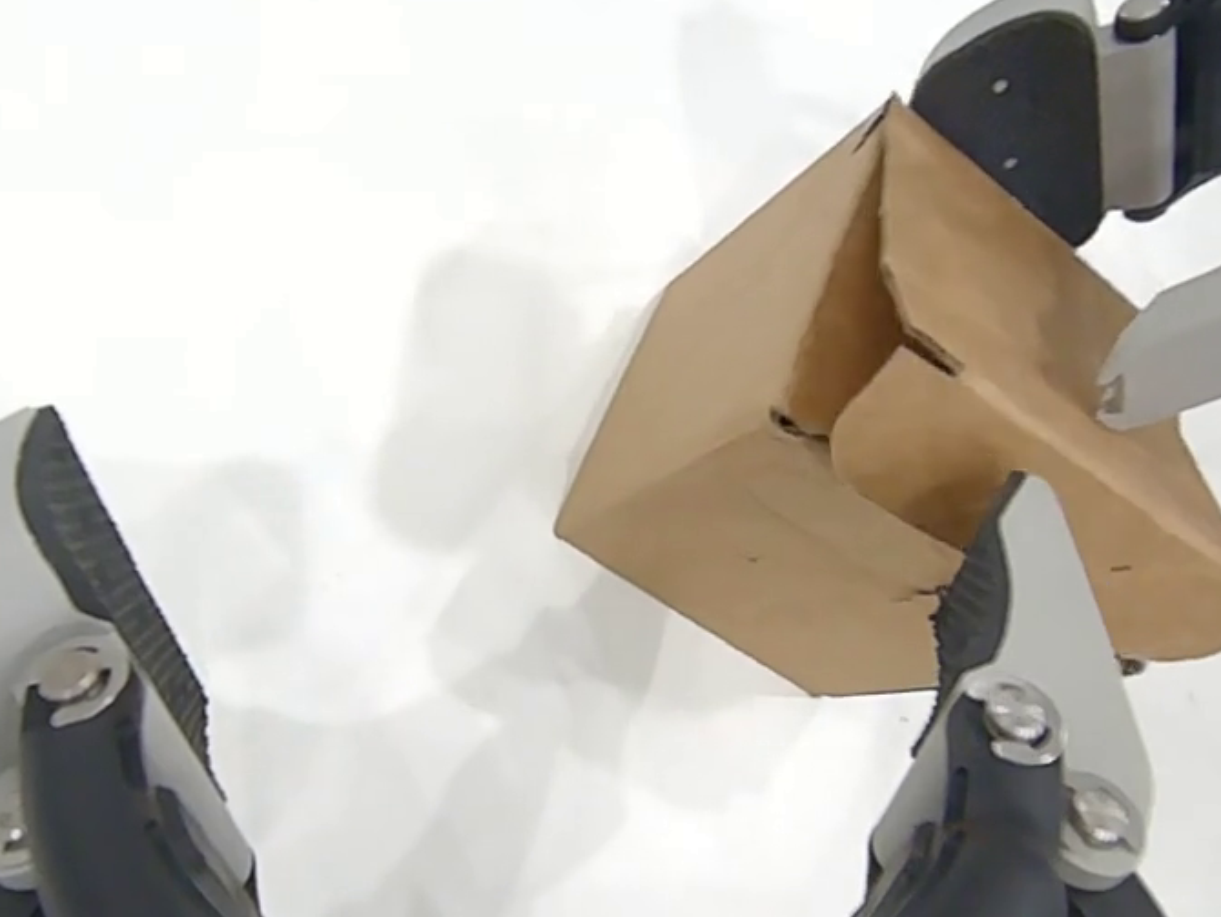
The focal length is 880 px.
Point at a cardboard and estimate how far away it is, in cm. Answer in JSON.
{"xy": [828, 401], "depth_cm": 13.6}
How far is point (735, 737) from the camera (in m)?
0.20
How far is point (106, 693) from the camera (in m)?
0.07
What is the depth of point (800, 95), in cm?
28.0
